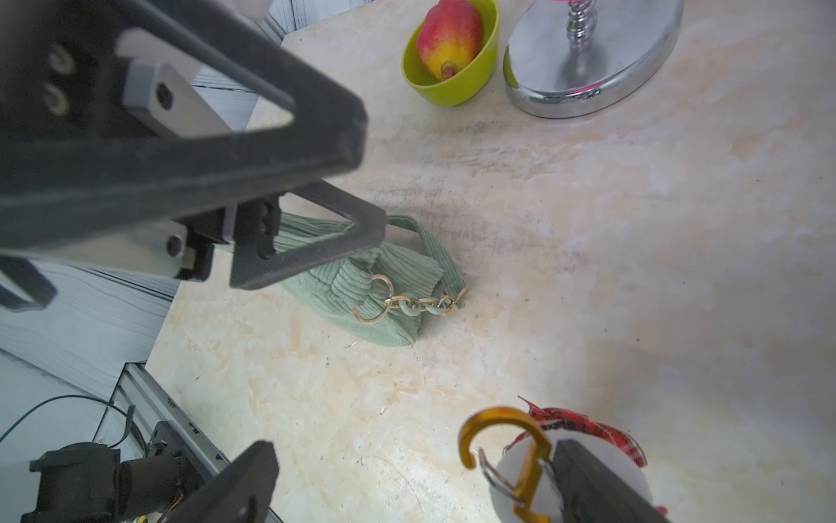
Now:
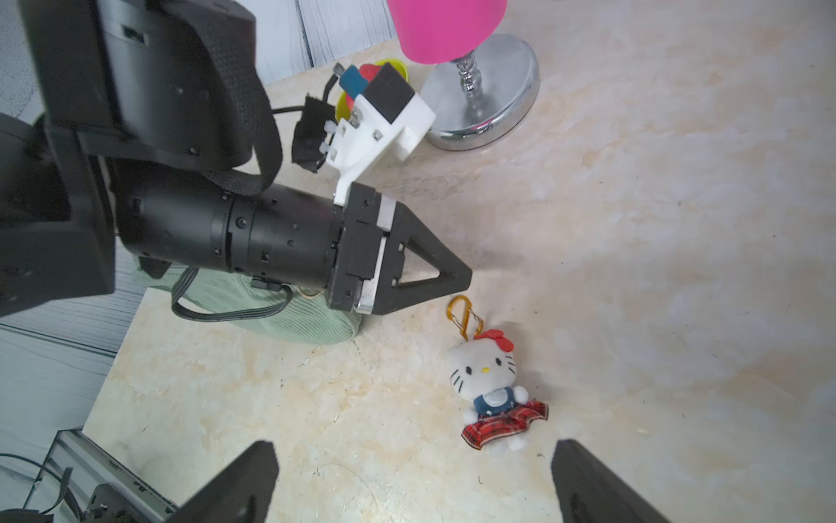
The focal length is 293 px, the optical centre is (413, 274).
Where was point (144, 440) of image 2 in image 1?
[197, 388]
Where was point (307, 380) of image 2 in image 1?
[354, 363]
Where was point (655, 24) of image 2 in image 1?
out of view
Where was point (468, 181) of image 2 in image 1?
[560, 160]
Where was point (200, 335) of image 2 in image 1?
[248, 295]
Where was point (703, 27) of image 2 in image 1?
out of view
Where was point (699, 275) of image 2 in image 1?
out of view
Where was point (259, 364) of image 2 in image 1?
[305, 336]
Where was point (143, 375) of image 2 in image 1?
[196, 326]
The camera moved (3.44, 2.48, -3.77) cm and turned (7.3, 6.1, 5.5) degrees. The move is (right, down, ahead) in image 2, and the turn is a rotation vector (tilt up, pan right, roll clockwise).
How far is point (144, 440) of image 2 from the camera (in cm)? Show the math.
Match in image 1: (197, 388)
Lens distortion: small, but non-square pixels can throw off triangulation
Depth ≈ 41.6 cm
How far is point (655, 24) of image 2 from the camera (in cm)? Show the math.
Match in image 1: out of view, so can't triangulate
Depth ≈ 29.3 cm
